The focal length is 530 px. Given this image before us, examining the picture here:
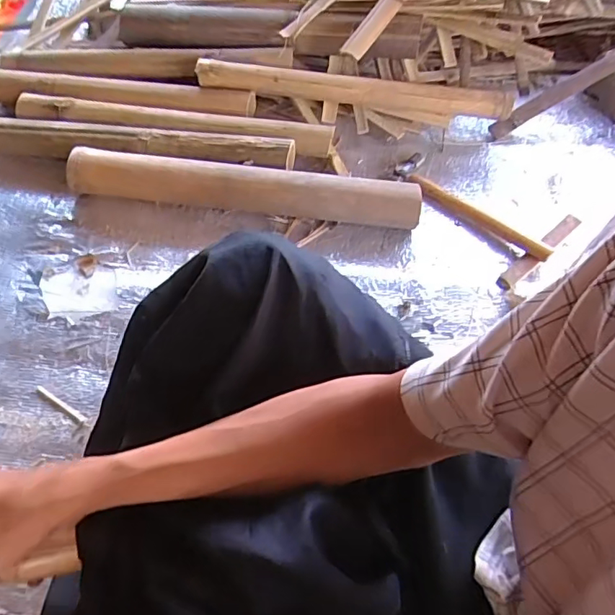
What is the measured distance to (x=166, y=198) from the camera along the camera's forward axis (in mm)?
779

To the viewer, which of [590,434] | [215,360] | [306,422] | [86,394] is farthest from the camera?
[86,394]

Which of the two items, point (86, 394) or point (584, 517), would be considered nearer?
point (584, 517)

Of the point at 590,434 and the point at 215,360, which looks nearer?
the point at 590,434

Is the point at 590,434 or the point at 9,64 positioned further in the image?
the point at 9,64

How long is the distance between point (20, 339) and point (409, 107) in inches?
27.28

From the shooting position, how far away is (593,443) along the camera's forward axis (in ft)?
1.031

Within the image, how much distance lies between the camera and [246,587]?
0.413m

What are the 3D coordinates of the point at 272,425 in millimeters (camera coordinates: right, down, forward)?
(-30, 93, 438)

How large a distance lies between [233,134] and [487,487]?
0.589 m

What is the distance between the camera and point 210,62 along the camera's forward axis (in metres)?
0.819

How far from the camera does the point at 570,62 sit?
43.21 inches

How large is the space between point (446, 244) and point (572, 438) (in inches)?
19.59

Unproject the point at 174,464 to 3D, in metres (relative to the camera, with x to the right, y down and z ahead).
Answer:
(-0.107, 0.124, 0.430)

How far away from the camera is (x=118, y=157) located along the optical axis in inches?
29.93

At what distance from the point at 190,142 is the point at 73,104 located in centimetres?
21.1

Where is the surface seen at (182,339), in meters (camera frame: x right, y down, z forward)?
(-0.119, 0.029, 0.497)

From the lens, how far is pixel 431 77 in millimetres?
983

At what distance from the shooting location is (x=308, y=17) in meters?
0.837

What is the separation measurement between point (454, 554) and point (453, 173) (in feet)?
1.964

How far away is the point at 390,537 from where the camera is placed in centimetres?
45.0

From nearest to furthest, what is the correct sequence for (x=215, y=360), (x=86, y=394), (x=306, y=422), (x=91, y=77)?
(x=306, y=422)
(x=215, y=360)
(x=86, y=394)
(x=91, y=77)

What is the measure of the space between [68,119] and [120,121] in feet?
0.270
